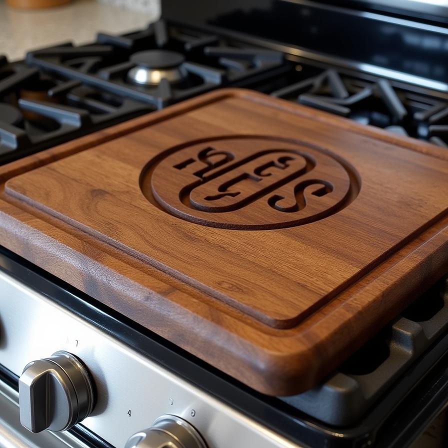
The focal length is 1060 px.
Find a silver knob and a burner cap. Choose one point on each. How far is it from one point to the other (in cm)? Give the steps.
Silver knob: pixel (55, 393), depth ≈ 82.3 cm
Burner cap: pixel (156, 67), depth ≈ 119.7 cm
Offset across the image ≈ 30.1 cm
Depth offset = 119.7 - 82.3 = 37.4 cm
Total distance = √(offset across the image² + depth offset²) = √(30.1² + 37.4²) = 48.0 cm
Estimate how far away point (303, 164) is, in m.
0.96
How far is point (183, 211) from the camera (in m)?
0.87
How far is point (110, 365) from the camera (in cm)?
81.5
